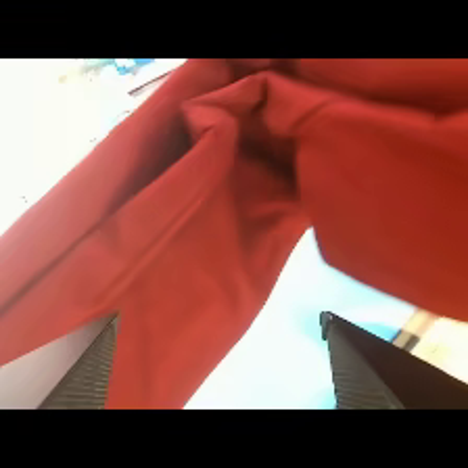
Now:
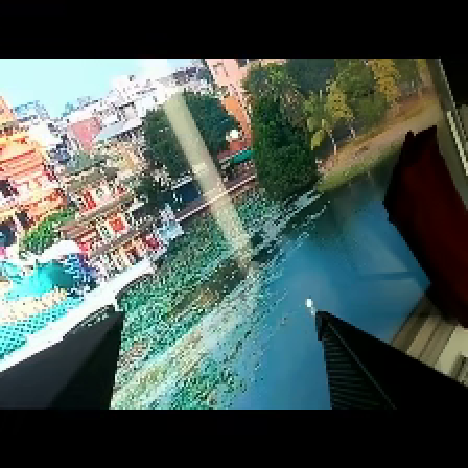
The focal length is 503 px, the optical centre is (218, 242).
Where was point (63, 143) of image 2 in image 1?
out of view
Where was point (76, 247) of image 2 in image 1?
out of view
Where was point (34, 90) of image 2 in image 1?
out of view
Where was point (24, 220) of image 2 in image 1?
out of view
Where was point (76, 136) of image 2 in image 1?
out of view
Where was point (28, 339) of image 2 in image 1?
out of view
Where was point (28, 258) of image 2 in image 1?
out of view
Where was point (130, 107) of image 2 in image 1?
out of view
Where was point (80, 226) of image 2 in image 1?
out of view
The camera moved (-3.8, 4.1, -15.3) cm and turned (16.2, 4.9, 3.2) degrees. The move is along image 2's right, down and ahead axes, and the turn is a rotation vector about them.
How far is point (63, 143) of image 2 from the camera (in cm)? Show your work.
In image 1: out of view, so can't triangulate
Depth ~ 39.5 cm
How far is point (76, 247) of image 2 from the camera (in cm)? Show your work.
In image 1: out of view, so can't triangulate
Depth ~ 38.9 cm
